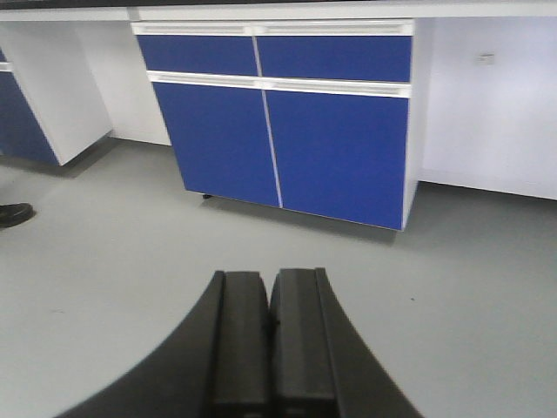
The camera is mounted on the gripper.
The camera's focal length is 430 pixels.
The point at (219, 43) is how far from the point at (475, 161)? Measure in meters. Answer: Roughly 0.884 meters.
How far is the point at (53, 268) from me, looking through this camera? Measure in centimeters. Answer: 141.7 centimeters from the camera.
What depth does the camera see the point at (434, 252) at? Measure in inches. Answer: Looks like 49.9 inches.
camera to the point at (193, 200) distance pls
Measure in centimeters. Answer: It's roughly 163.6 centimeters from the lens.
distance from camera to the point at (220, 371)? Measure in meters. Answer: Roughly 0.085 meters.
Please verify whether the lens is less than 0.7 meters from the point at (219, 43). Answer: nope
